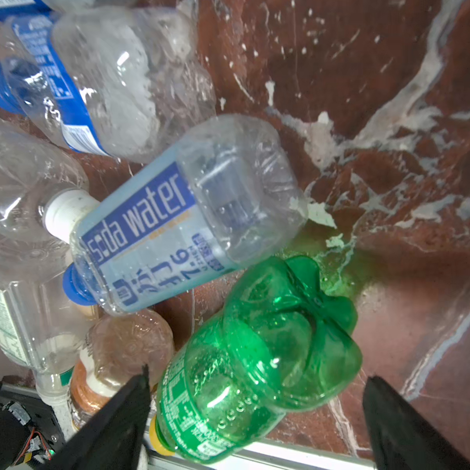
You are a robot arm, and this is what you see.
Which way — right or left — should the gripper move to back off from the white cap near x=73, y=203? right
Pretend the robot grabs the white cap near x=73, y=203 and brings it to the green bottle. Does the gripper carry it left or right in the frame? right
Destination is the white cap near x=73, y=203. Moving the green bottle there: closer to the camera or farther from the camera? farther
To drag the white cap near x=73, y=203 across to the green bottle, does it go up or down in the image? down
